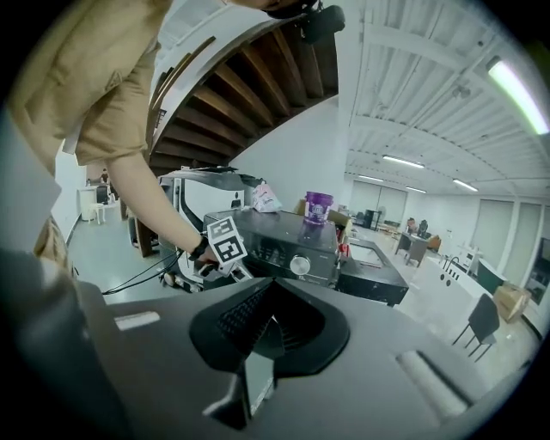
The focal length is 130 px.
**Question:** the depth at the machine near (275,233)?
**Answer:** 47.1 cm

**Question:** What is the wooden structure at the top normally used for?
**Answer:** It looks like a staircase, which is used for walking between floors.

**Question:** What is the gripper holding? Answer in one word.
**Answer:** Nothing

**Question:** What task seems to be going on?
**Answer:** A person seems to be reaching toward a dark machine with a device that has black-and-white markers on it.

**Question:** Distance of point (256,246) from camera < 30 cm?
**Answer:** No

